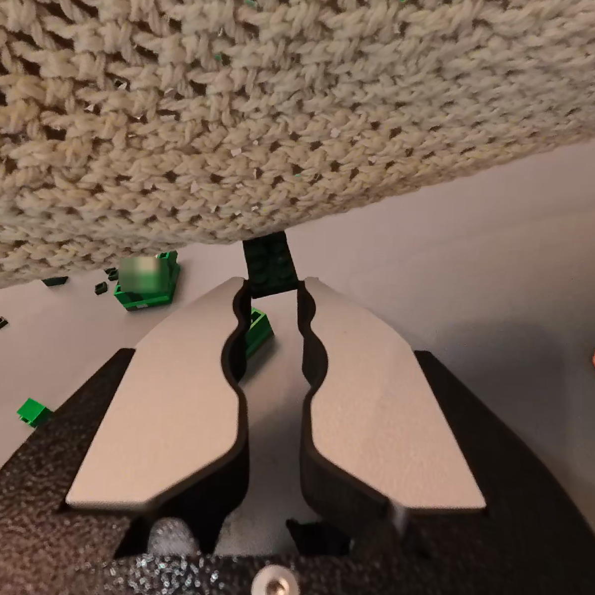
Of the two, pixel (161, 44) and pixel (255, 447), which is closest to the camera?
Pixel (161, 44)
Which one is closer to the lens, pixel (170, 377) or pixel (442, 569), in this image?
Pixel (442, 569)
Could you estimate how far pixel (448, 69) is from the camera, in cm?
8.3 centimetres
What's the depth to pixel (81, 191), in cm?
8.4 centimetres
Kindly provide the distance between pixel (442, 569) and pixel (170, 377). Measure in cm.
5.9 centimetres
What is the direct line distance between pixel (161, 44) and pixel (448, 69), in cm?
5.6 centimetres
